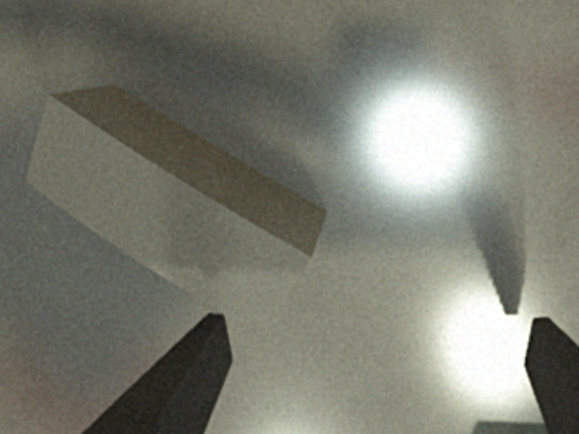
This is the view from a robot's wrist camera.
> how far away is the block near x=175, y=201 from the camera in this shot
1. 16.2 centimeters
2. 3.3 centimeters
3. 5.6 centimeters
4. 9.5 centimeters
4
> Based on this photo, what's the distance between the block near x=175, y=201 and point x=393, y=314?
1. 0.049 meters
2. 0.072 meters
2
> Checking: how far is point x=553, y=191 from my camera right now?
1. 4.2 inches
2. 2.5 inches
1
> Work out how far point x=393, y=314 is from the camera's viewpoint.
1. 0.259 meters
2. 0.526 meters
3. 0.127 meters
3
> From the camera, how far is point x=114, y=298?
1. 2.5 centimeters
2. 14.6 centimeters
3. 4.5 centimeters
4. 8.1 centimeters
2
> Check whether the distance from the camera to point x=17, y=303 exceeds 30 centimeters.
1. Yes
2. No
2
